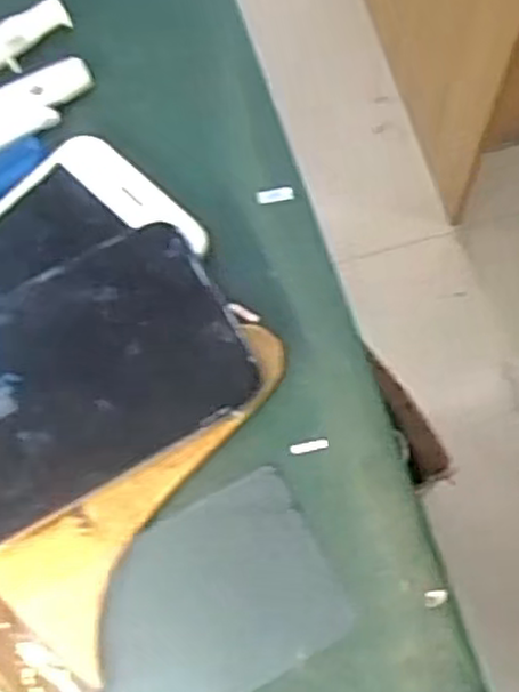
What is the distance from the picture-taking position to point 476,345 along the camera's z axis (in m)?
1.068

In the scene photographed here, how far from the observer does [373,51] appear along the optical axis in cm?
119.1

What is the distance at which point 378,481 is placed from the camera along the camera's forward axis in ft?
0.893

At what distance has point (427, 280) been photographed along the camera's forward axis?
3.572ft

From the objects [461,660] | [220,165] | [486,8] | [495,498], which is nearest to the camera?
[461,660]

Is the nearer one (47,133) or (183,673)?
(183,673)

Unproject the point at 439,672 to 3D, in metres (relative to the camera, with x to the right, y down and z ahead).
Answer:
(0.052, 0.092, 0.253)

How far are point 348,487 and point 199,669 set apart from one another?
0.068m

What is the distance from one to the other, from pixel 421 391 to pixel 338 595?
806mm

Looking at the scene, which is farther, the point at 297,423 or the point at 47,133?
the point at 47,133

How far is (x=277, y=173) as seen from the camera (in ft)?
0.992

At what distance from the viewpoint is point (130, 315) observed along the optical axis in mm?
274

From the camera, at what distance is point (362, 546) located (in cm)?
26.6

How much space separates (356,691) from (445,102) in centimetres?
76.4

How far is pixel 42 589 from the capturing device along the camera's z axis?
0.262m

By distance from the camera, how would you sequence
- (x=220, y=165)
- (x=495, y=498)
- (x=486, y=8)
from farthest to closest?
(x=495, y=498) → (x=486, y=8) → (x=220, y=165)

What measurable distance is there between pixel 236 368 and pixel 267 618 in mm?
75

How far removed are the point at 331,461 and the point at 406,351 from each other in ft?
2.651

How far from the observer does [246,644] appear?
0.849 feet

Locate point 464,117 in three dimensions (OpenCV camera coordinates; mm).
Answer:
(219, -244, 894)

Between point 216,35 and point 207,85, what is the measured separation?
0.024 metres

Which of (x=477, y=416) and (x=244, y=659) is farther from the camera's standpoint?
(x=477, y=416)

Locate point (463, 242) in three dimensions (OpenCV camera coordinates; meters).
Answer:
(0.267, -0.136, 1.110)
